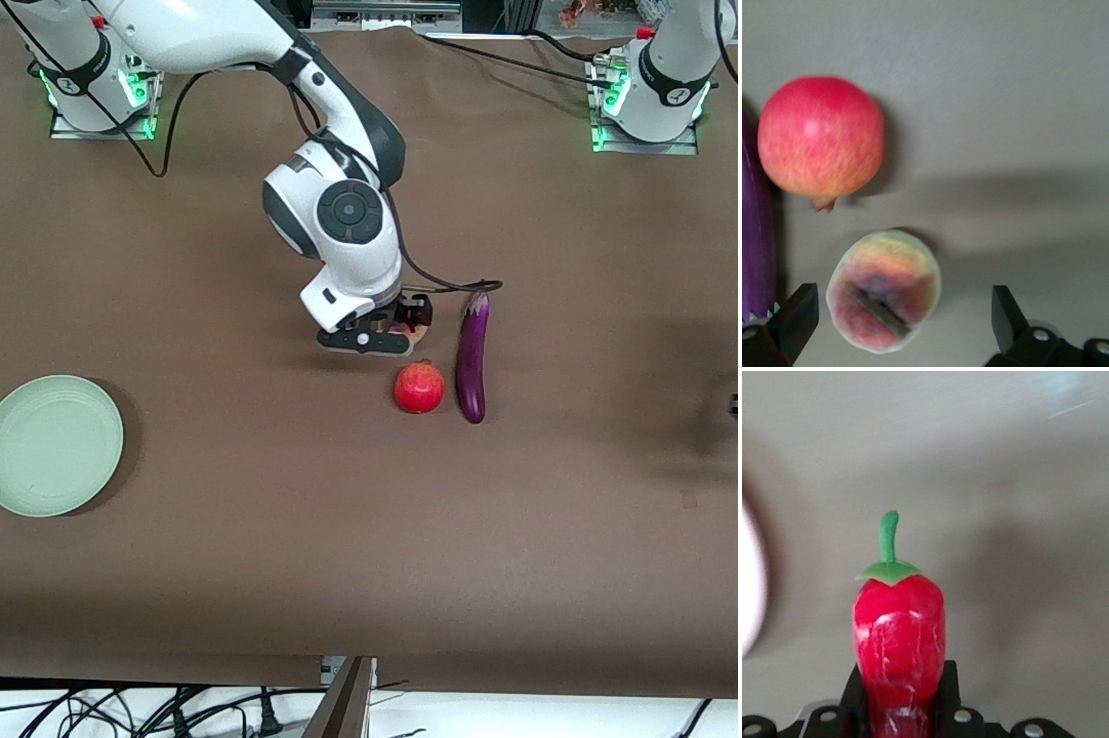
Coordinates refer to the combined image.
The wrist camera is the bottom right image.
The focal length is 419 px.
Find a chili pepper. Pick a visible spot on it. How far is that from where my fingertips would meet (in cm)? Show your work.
Where the fingertips would meet: at (905, 684), depth ≈ 16.4 cm
Chili pepper: at (898, 635), depth ≈ 12.4 cm
Ahead = object depth - fingertip depth = 12.4 - 16.4 = -4.0 cm
Right of the fingertips ≈ 0.1 cm
Down from the fingertips ≈ -3.0 cm
Straight-line distance = √(ahead² + right² + down²) = √((-4.0)² + 0.1² + (-3.0)²) = 5.0 cm
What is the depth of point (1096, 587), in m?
0.252
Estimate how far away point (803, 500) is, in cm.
27.6
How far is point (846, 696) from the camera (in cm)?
13.2
